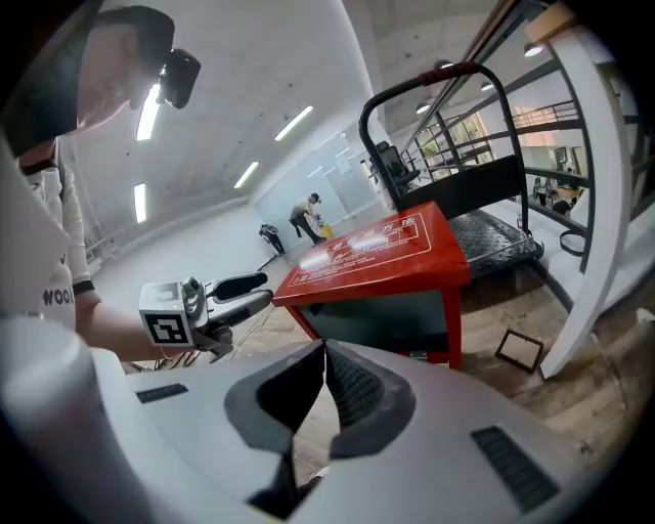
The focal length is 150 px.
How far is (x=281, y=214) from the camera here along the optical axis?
548.2 cm

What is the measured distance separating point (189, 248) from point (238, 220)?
82.12 inches

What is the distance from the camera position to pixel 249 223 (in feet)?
18.240

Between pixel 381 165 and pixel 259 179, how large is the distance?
6.103 metres

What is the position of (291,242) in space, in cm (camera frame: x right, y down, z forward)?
(-141.2, -87.5, 589.6)

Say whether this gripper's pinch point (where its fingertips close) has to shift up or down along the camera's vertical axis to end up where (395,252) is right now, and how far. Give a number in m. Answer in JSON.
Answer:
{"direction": "up", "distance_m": 0.070}

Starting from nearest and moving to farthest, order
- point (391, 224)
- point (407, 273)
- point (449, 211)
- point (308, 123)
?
point (407, 273) < point (391, 224) < point (449, 211) < point (308, 123)

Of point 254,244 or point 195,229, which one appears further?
point 254,244

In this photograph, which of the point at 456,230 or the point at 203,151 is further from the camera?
the point at 203,151

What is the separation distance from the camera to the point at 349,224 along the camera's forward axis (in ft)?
12.214

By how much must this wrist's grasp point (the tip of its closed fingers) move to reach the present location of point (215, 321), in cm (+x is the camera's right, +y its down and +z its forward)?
(-15.1, 2.8, 7.7)

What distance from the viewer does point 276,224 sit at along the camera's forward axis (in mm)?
5725

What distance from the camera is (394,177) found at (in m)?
2.434

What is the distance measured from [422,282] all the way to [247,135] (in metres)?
5.476

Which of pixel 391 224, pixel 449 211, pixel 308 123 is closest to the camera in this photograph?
pixel 391 224

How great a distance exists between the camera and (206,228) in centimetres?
422.2

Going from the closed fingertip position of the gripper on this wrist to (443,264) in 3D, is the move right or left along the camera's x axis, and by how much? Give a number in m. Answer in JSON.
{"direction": "right", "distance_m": 0.133}

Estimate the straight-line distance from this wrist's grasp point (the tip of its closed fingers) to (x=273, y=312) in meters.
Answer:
1.720

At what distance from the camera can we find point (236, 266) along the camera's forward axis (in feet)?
15.722

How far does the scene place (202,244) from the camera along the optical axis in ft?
13.218

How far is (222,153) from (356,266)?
215.68 inches

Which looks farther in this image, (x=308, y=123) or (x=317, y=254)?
(x=308, y=123)

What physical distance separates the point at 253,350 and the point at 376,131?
571.4 centimetres

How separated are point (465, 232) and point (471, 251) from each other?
19.5 centimetres

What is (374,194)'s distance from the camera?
4.338 metres

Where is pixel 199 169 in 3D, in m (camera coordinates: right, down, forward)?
(-3.693, -2.742, 3.270)

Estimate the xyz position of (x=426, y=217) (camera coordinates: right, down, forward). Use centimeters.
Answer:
(16.6, -7.9, 22.9)
